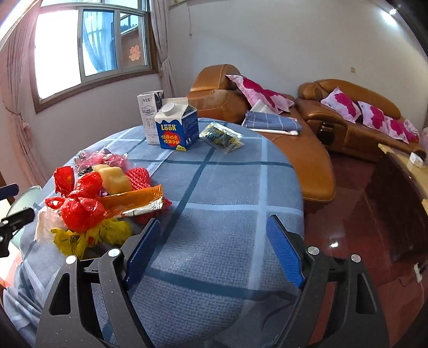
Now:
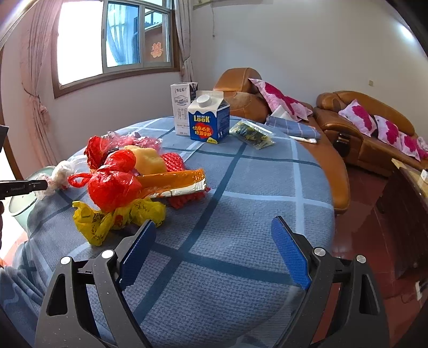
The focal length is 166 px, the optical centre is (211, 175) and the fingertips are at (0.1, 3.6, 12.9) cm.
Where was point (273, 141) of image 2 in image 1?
[242, 143]
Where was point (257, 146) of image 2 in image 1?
[225, 149]
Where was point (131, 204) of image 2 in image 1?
[100, 225]
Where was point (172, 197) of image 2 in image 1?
[135, 216]
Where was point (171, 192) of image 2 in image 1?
[133, 212]
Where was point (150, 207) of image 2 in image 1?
[116, 228]
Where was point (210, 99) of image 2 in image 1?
[175, 107]
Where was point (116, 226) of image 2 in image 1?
[90, 245]
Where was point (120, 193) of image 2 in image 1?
[88, 217]
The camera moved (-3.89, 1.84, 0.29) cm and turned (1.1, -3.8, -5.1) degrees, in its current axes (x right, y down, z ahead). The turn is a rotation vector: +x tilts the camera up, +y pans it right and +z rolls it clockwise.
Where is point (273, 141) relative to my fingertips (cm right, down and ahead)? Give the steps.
Same point in image 1: (242, 143)
Lens distortion: too large to triangulate
Depth ≈ 32.3 cm
Right of the camera ≈ 12.8 cm
Down from the camera ≈ -7.1 cm
From the fingertips = (right, down, depth) − fingertips = (12.8, -7.1, 32.3) − (0.1, 3.6, 12.9) = (12.7, -10.7, 19.4) cm
Is that point where the fingertips would close? no
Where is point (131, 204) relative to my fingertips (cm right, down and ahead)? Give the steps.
Same point in image 1: (100, 225)
Lens distortion: too large to triangulate
Depth ≈ 15.1 cm
Right of the camera ≈ -8.1 cm
Down from the camera ≈ 2.9 cm
From the fingertips = (right, down, depth) − fingertips = (-8.1, 2.9, 15.1) − (0.1, 3.6, 12.9) = (-8.2, -0.7, 2.2) cm
Is that point where the fingertips would close? no
